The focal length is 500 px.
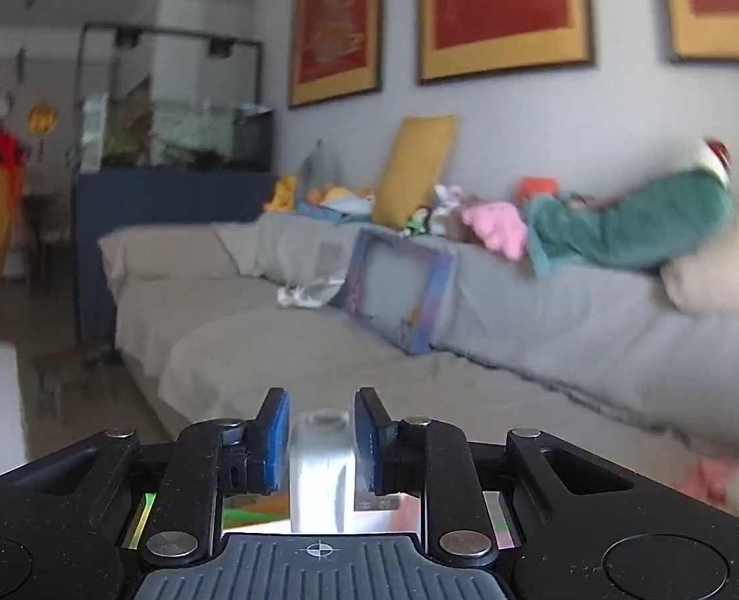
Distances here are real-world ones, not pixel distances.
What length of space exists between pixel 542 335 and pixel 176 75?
3.317 m

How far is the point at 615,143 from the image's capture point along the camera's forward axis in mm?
1103

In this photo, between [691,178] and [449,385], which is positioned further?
[449,385]

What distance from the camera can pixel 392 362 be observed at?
116.9cm

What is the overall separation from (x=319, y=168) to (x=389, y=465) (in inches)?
78.37

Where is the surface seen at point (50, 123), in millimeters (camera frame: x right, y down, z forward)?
(-3326, -1857, 4204)

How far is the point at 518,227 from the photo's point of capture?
1.137 meters

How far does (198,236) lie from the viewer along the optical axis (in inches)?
78.01

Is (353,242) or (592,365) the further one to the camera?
(353,242)

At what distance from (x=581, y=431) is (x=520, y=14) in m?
1.161

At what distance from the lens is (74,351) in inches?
63.42

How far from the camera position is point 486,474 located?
97mm

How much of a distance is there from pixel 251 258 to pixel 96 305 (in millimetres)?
725

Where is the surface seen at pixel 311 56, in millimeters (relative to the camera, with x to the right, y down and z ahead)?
(-255, -1140, 2121)

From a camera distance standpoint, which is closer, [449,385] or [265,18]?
[449,385]

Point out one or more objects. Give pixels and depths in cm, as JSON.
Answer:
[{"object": "grey sofa", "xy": [449, 345], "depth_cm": 128.2}]

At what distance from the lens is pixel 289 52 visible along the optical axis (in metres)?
2.263

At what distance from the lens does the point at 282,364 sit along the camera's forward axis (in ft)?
3.632
